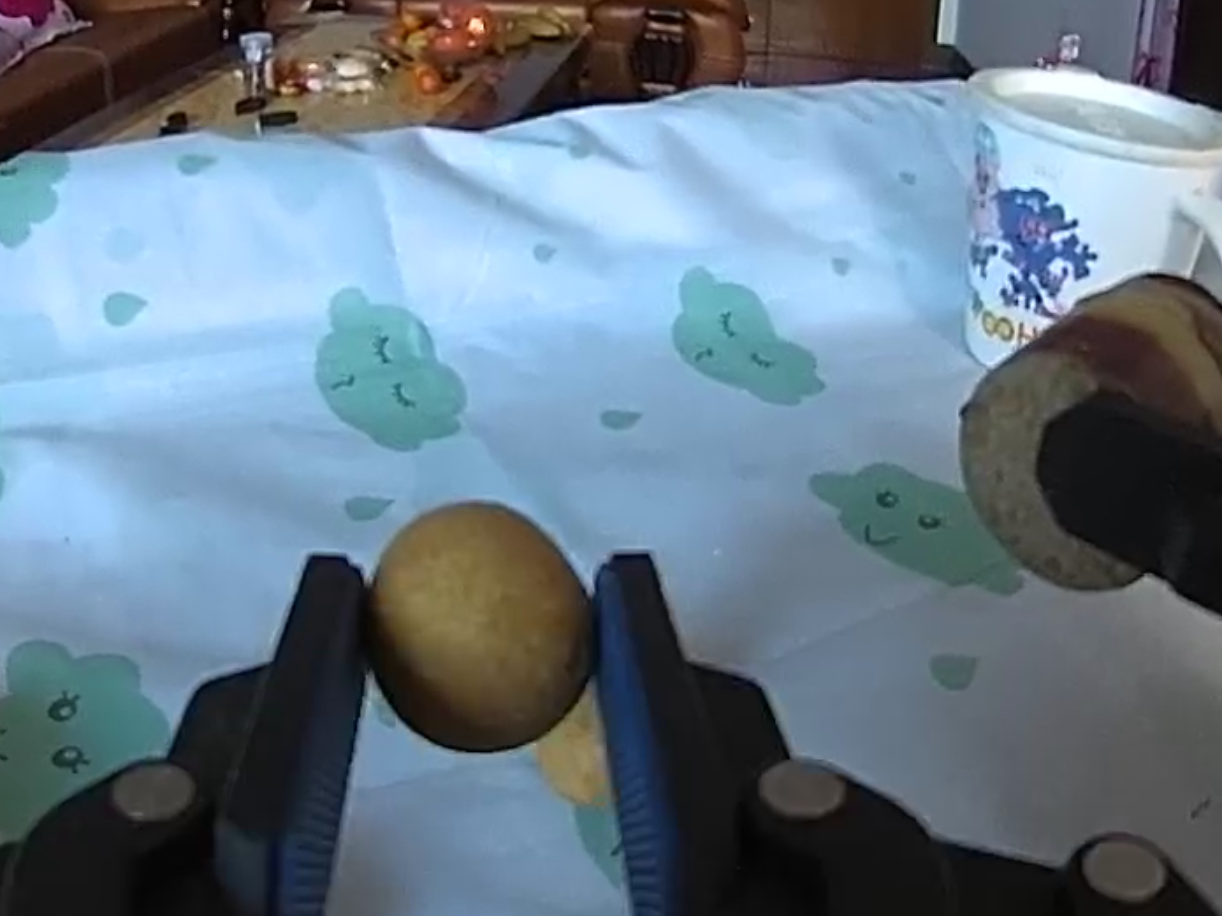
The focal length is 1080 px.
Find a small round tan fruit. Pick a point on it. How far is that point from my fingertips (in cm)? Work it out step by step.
Where the fingertips would meet: pixel (476, 596), depth ≈ 13.1 cm
Small round tan fruit: pixel (484, 644), depth ≈ 10.6 cm
Ahead = object depth - fingertip depth = 10.6 - 13.1 = -2.5 cm
Right of the fingertips ≈ 0.1 cm
Down from the fingertips ≈ -0.1 cm
Distance = √(ahead² + right² + down²) = √((-2.5)² + 0.1² + (-0.1)²) = 2.5 cm
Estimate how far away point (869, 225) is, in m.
0.40
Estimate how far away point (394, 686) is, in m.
0.11
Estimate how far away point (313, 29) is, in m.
2.38
